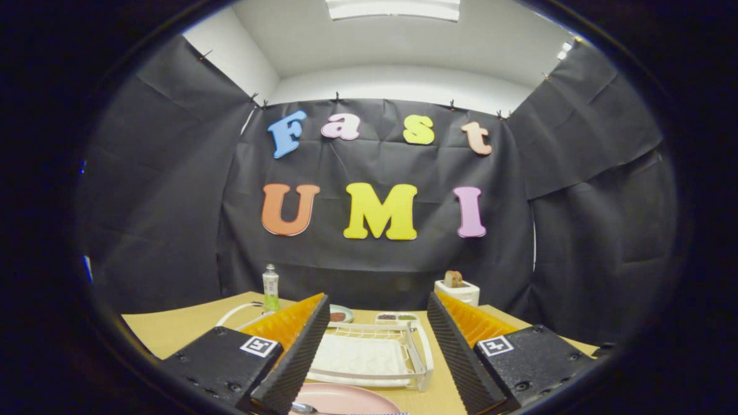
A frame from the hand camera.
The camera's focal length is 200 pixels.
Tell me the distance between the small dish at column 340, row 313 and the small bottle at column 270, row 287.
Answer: about 0.279 m
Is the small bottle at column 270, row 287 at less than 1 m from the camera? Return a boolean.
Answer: true
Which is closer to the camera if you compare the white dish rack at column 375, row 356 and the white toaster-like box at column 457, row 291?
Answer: the white dish rack
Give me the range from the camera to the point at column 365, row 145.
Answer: about 1.051 m
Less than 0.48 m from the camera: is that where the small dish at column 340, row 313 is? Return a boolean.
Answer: false
